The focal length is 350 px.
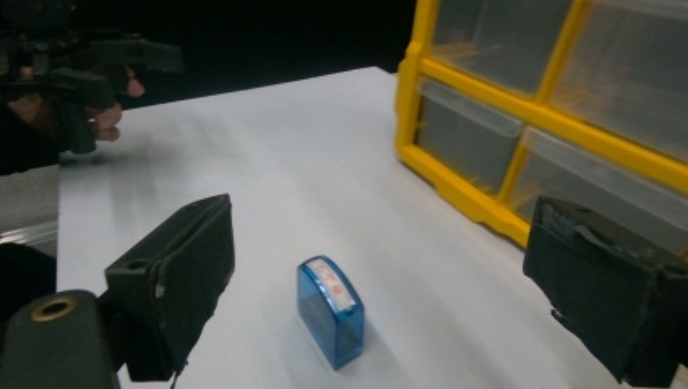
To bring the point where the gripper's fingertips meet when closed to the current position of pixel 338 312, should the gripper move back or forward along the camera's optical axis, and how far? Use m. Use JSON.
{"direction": "forward", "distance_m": 0.079}

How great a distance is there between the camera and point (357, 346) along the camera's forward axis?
21.7 centimetres

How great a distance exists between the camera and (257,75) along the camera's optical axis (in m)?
0.576

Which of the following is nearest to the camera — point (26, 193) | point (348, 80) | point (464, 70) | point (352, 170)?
point (464, 70)

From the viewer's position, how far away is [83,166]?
0.385m

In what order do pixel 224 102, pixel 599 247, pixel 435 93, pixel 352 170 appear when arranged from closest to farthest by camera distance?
pixel 599 247
pixel 435 93
pixel 352 170
pixel 224 102

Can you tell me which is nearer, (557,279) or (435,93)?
(557,279)

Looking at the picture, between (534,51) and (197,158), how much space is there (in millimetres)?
347

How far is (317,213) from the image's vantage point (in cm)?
33.6

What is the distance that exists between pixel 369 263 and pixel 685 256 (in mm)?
201

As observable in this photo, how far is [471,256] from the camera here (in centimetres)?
29.7

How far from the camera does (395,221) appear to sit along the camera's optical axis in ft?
1.082

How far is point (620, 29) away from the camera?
0.203 m

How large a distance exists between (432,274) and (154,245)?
0.805 feet

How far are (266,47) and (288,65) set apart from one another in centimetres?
4.5

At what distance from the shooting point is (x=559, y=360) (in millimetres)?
228

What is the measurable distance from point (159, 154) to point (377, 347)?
0.327 m

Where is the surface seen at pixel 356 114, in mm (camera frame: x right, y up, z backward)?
(18, 114, -506)

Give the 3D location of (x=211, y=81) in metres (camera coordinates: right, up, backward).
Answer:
(-0.205, 0.175, -0.546)

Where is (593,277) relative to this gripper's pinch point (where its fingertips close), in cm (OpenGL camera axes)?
(4.4, -1.1, 3.9)

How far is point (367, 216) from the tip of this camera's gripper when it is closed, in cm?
22.3

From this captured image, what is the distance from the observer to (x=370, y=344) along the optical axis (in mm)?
234

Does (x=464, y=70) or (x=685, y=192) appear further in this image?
(x=464, y=70)

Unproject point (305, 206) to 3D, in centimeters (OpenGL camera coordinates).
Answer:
(-3.6, -1.2, -34.3)

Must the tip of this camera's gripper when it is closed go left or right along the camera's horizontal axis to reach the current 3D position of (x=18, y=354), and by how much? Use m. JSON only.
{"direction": "left", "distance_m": 0.055}

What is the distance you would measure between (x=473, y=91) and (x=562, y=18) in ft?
0.264

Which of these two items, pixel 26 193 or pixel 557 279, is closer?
pixel 557 279
